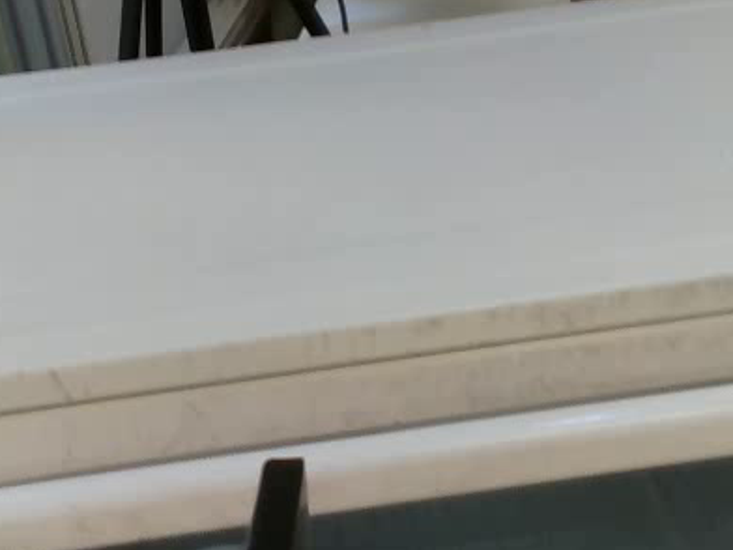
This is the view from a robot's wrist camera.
- the white bar handle at (404, 472) distance from lens: 0.38 metres.
- the spot at (178, 244) camera depth: 0.47 metres.
- est. distance the spot at (681, 42) to the white bar handle at (404, 472): 0.34 metres.
